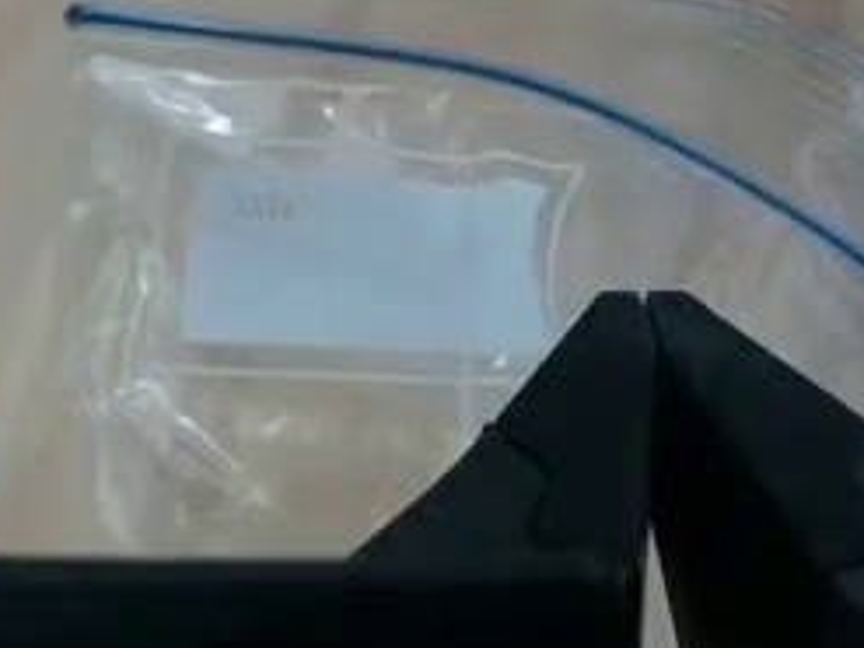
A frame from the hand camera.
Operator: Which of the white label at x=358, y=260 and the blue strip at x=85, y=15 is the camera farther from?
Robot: The blue strip.
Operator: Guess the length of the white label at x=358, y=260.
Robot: About 2.7 inches.
